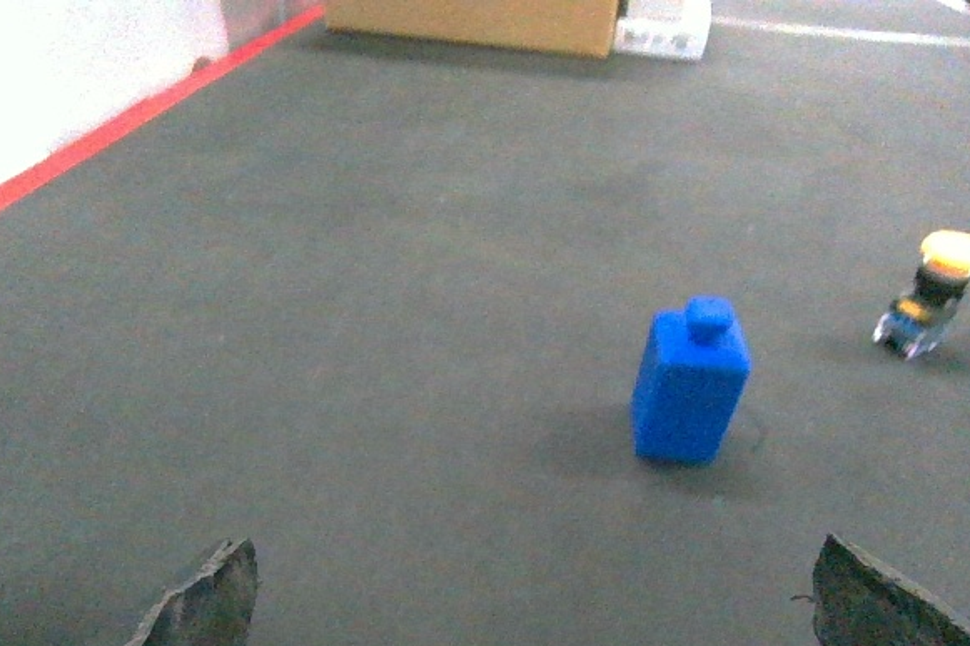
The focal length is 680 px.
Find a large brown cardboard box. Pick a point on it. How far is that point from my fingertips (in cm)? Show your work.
Where the fingertips would meet: at (535, 567), depth: about 10.0 cm
Large brown cardboard box: at (573, 29), depth: about 101.8 cm
Forward = object depth - fingertip depth = 101.8 - 10.0 = 91.8 cm
Right of the fingertips: about 13.8 cm
Down from the fingertips: about -60.7 cm
Distance = sqrt(forward^2 + right^2 + down^2) = sqrt(91.8^2 + 13.8^2 + (-60.7)^2) = 110.9 cm
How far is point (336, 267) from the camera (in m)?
0.541
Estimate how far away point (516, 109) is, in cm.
85.1
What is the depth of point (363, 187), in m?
0.660
